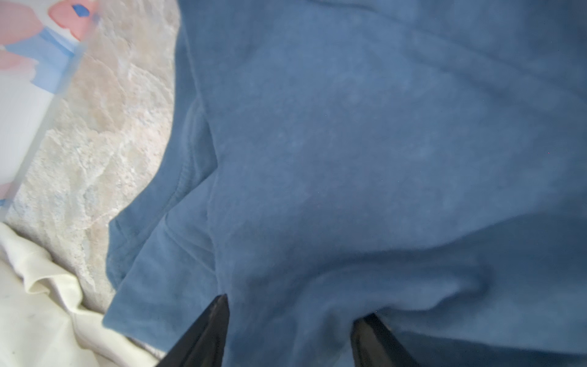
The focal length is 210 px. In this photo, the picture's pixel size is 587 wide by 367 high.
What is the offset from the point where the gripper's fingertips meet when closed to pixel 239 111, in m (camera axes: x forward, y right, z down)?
(0.000, -0.023, -0.083)

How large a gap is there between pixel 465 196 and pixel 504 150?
0.058 feet

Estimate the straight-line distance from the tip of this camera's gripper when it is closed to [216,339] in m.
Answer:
0.033

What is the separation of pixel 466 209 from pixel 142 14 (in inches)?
6.98

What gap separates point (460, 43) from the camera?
0.071 m

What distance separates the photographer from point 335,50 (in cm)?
8.2

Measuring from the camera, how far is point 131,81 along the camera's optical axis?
0.123 metres

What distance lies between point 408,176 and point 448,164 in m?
0.013

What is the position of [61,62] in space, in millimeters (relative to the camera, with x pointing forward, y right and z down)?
(143, -159, -81)

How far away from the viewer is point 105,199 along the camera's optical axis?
147 millimetres

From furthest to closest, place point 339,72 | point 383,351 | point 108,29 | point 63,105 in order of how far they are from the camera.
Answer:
point 63,105 > point 108,29 > point 339,72 > point 383,351

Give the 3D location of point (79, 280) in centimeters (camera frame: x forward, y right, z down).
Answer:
(17.3, -17.8, 7.5)

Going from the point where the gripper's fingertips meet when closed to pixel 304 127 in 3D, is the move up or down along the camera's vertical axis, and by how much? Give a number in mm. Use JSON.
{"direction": "up", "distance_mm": 74}

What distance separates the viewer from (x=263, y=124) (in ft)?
0.305

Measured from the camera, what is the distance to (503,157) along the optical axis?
0.067m

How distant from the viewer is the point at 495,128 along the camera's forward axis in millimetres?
68

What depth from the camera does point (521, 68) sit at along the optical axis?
0.067 metres

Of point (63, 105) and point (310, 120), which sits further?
point (63, 105)

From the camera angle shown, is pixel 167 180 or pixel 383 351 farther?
pixel 167 180

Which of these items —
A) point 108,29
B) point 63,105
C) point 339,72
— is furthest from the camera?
point 63,105

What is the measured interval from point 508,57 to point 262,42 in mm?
89

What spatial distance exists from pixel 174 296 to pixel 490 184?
16.3cm

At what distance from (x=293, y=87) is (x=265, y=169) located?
36 mm

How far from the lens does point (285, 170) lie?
9.1cm

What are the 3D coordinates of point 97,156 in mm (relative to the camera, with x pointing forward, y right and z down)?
(143, -134, -19)

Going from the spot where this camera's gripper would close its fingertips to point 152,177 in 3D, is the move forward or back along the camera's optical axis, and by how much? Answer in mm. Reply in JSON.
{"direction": "forward", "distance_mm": 34}
